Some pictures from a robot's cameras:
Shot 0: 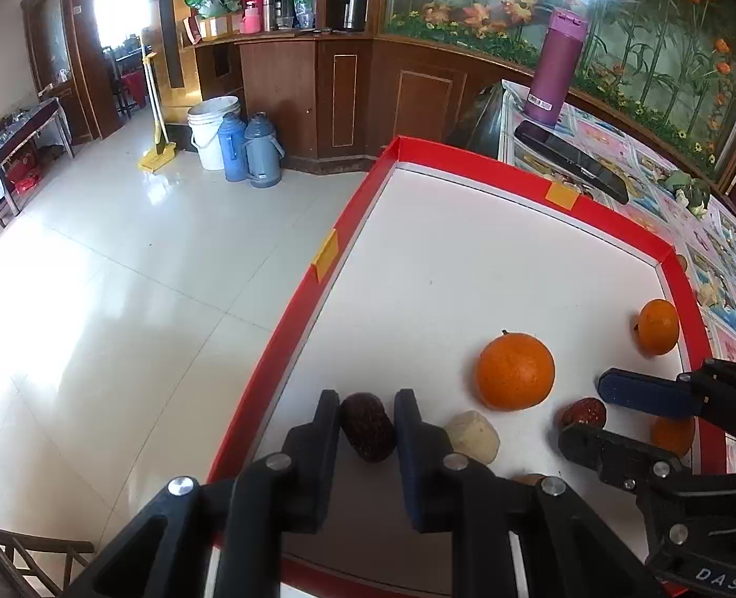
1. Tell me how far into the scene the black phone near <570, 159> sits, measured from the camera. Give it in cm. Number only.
31.3
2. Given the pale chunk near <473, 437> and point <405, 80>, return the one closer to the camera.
pale chunk near <473, 437>
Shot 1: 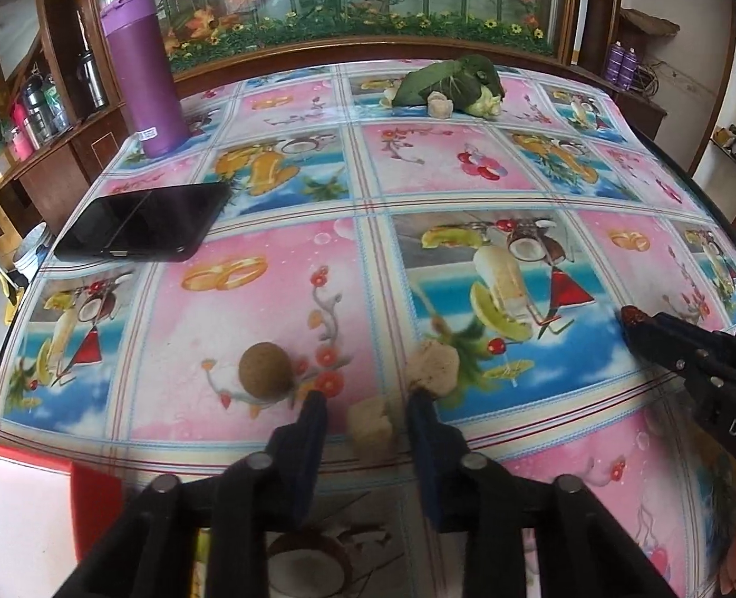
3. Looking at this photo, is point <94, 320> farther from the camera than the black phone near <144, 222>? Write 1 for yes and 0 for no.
0
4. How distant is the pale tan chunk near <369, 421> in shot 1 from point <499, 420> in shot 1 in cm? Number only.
5.5
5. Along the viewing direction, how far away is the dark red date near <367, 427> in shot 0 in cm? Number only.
10.5
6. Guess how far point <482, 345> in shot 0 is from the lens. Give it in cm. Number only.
14.7
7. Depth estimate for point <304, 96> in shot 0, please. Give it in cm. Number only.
122.5
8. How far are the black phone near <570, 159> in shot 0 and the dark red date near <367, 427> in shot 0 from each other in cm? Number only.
39.0
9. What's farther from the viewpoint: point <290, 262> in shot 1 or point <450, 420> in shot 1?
point <290, 262> in shot 1
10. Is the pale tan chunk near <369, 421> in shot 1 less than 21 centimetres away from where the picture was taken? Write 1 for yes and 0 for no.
1
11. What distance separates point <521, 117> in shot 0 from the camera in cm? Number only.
41.0
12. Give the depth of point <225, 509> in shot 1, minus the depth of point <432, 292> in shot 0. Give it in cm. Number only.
-10.9
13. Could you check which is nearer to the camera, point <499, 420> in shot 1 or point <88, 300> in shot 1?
point <499, 420> in shot 1
